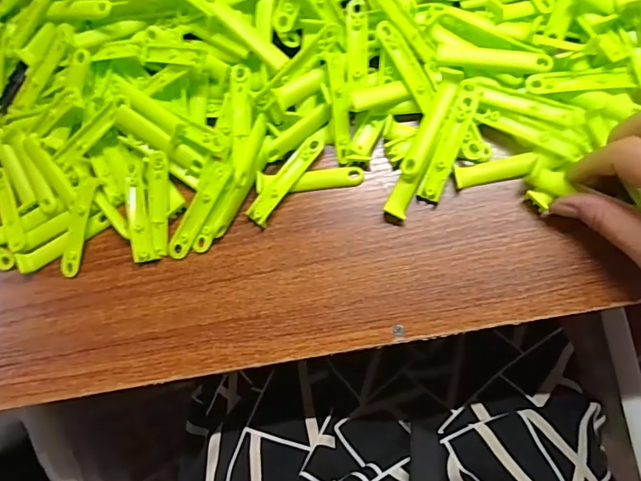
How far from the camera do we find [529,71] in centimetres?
31.6

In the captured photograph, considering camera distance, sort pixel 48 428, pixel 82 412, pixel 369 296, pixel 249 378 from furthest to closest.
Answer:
pixel 82 412, pixel 48 428, pixel 249 378, pixel 369 296

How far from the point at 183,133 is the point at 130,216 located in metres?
0.07

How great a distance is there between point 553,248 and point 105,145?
0.34 m

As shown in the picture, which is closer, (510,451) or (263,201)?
(263,201)

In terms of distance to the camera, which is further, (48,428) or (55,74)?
(48,428)

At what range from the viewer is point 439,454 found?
38.0 centimetres

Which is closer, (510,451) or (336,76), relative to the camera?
(336,76)

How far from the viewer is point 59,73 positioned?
1.198 feet

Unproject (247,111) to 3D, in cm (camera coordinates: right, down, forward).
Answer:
(-5.3, -9.4, 34.0)

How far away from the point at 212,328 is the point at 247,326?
2.5 centimetres

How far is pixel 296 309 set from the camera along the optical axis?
1.063 feet

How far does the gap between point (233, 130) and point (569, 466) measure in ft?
1.27

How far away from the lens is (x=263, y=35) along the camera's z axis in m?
0.33

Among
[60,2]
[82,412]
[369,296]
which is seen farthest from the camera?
[82,412]

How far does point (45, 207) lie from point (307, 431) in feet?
0.94

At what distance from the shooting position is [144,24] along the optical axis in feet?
1.17

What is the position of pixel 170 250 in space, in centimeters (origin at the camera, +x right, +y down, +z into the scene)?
(-11.0, 0.7, 34.3)

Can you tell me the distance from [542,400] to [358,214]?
253 mm

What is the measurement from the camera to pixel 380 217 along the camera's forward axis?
1.084ft

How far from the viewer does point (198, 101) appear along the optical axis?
1.155ft

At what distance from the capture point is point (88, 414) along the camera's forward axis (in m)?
0.64

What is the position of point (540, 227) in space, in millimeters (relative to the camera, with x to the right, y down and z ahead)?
(148, -9, 314)
